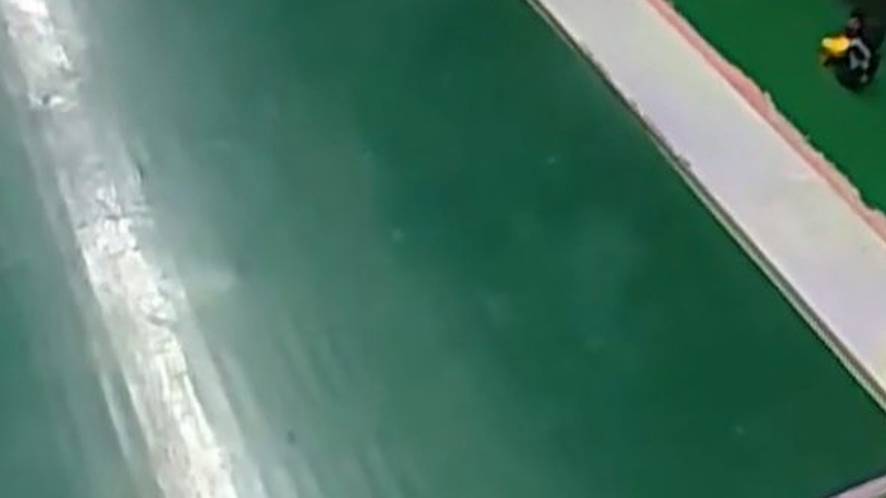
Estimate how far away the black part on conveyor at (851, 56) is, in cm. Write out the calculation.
Edges: (832, 71), (882, 26)
Real size ≈ 2.7 cm
Size in pixels = √((882 - 832)² + (71 - 26)²) = 67 px
Focal length ≈ 1180 px
Distance from the camera = focal length · real size / size in pixels = 1180 · 2.7 / 67 = 47.6 cm
